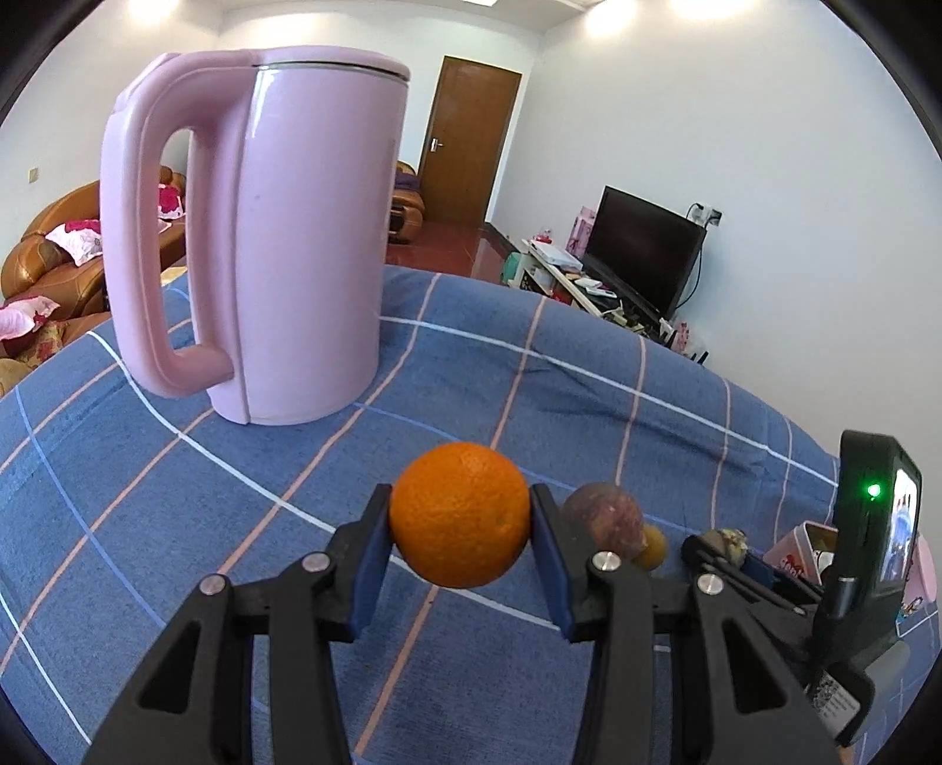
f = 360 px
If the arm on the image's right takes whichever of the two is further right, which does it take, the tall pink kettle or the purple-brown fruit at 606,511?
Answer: the purple-brown fruit
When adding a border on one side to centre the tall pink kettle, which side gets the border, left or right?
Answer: left
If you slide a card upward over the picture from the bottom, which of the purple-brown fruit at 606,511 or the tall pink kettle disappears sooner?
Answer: the purple-brown fruit
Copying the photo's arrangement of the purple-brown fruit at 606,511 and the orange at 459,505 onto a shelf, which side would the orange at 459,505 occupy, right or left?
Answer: left
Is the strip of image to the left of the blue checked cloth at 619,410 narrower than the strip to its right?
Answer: no
